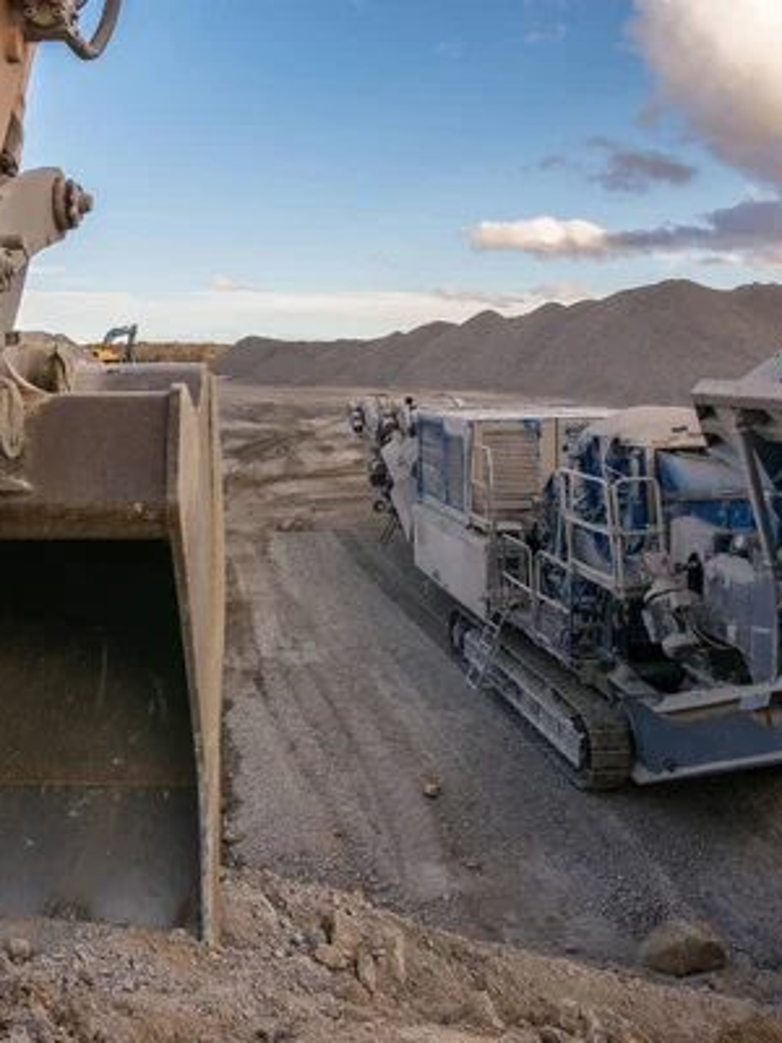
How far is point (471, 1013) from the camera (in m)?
3.693
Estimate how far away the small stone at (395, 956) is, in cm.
401.8
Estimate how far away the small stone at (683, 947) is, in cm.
541.8
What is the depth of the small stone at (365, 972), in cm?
381.2
